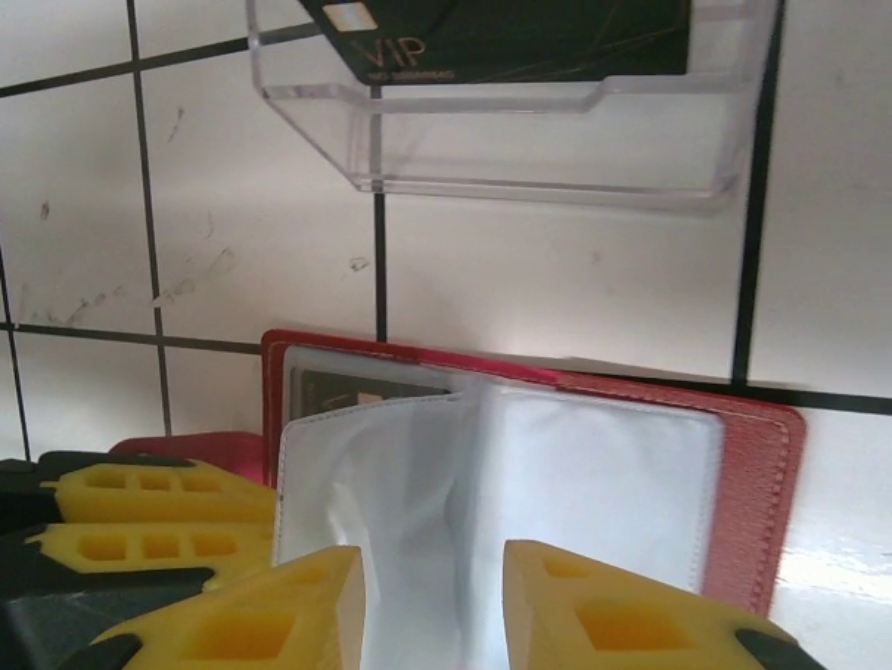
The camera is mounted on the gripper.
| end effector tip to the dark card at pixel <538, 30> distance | 11.4 centimetres |
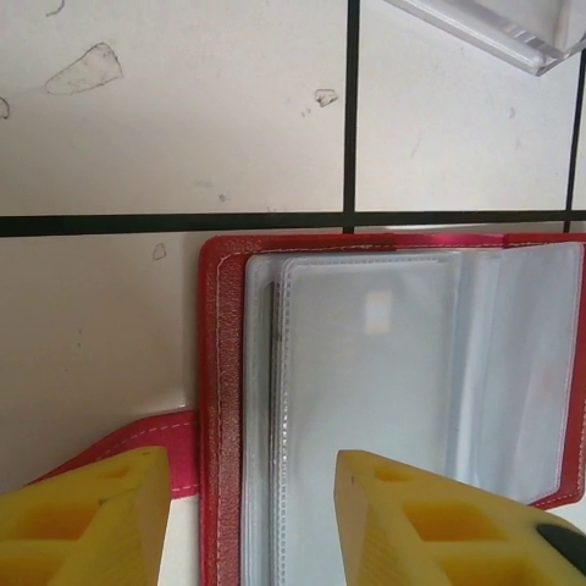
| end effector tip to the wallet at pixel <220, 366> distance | 2.6 centimetres |
